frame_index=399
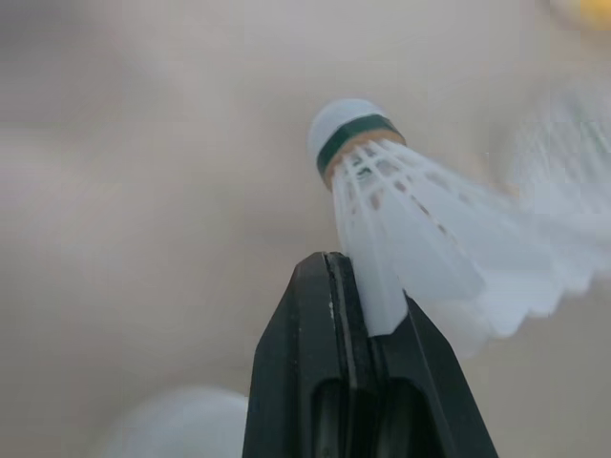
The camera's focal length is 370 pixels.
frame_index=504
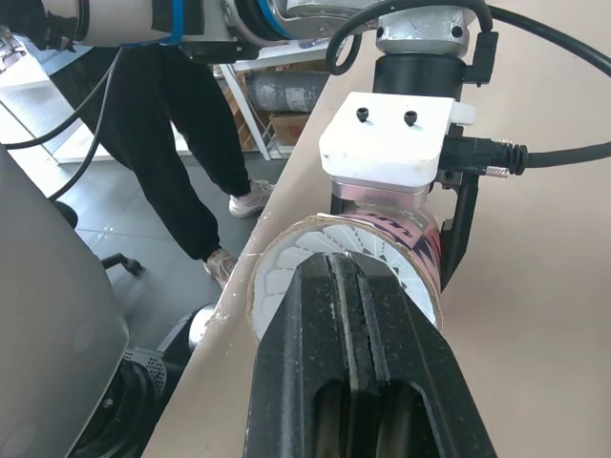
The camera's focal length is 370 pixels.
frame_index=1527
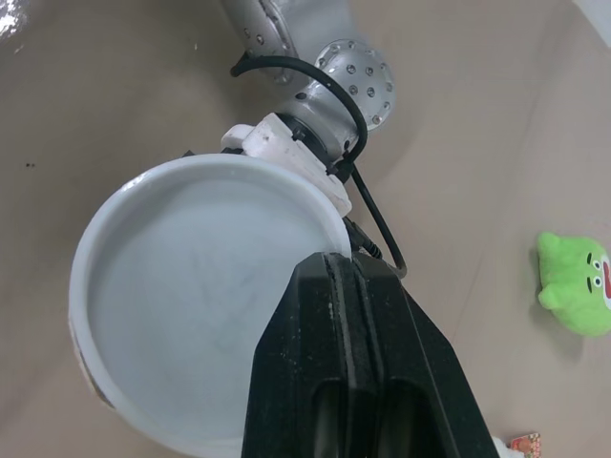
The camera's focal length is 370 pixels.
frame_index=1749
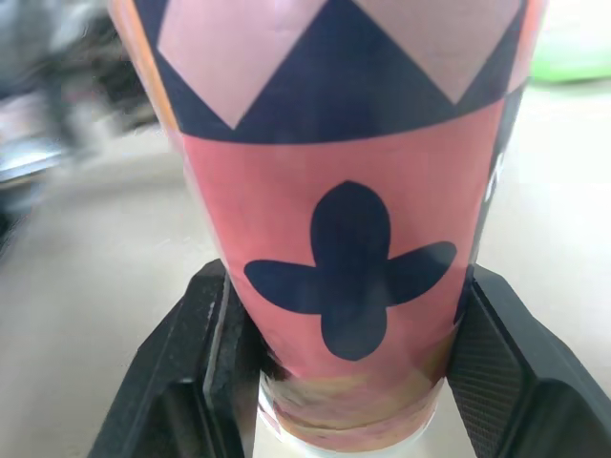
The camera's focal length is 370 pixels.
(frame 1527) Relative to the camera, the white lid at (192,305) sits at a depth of 10.4 centimeters.
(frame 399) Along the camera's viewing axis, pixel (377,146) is 10.2 centimeters out.
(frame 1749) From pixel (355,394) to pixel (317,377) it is 0.8 centimeters.
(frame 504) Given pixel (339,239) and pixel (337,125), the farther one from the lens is pixel (337,125).
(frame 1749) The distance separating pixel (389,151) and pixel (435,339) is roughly 3.5 centimeters.
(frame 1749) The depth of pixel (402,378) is 6.7 centimeters.
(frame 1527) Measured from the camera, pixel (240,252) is 10.8 centimeters away.
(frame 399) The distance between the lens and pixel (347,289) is 7.0 centimeters.
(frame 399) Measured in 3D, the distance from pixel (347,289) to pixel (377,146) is 4.8 centimeters.
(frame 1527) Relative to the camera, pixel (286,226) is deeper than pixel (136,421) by 2.8 centimeters.
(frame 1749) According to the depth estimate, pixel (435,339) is 6.6 centimeters from the camera.
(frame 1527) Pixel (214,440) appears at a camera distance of 8.8 centimeters.
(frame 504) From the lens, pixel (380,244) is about 12.7 centimeters away.
